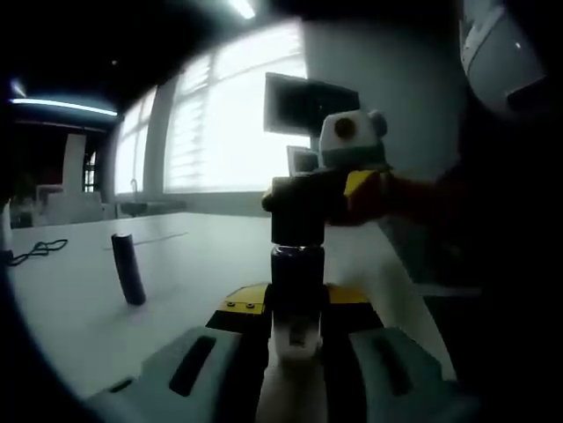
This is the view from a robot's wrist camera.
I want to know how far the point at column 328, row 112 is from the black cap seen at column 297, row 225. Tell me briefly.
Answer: roughly 41.7 inches
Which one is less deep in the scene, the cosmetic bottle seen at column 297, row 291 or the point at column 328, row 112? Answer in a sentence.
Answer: Pretty sure it's the cosmetic bottle seen at column 297, row 291.
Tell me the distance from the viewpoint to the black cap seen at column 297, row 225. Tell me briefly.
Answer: About 4.1 inches from the camera.
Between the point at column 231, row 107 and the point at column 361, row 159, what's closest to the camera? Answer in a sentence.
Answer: It's the point at column 361, row 159.
